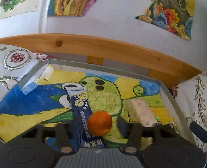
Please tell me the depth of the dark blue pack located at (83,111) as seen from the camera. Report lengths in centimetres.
Somewhere near 18.4 cm.
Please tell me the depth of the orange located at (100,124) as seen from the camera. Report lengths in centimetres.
Somewhere near 13.0 cm.
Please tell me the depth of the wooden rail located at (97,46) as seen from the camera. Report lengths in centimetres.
Somewhere near 27.7 cm.
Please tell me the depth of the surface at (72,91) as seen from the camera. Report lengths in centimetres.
Somewhere near 23.2 cm.
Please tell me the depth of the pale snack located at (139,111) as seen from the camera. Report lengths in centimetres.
Somewhere near 18.6 cm.
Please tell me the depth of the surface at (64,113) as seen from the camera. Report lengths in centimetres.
Somewhere near 18.7 cm.
